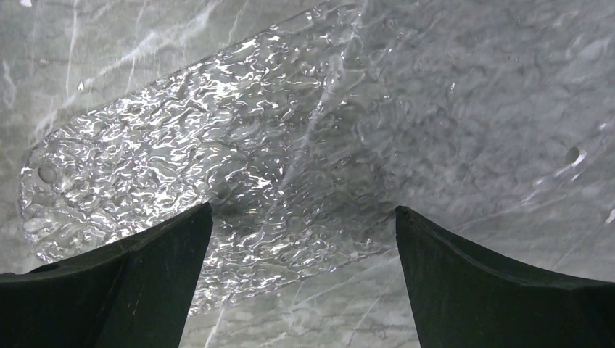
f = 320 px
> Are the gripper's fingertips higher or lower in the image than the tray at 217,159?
Lower.
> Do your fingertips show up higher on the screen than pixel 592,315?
Yes.
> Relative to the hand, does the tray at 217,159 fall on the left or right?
Left.
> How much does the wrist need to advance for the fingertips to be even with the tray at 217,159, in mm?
17mm.
